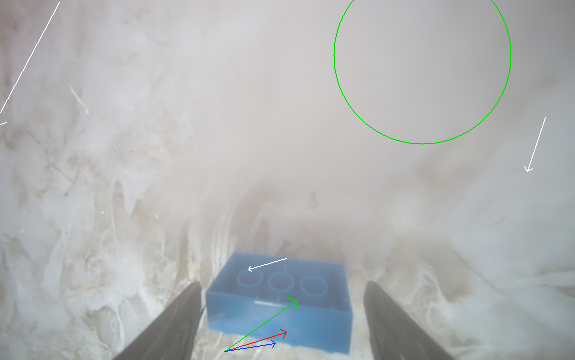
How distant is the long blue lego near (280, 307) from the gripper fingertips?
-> 1.0 cm.
